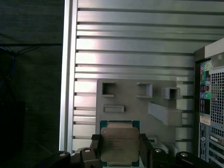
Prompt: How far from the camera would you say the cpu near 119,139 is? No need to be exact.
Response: 15 centimeters

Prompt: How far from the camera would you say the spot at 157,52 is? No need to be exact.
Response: 39 centimeters

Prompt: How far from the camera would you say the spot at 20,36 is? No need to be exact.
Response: 126 centimeters

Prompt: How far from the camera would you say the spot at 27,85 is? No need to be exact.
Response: 124 centimeters

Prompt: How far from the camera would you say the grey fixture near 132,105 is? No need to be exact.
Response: 38 centimeters

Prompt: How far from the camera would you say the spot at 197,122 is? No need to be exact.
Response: 36 centimeters

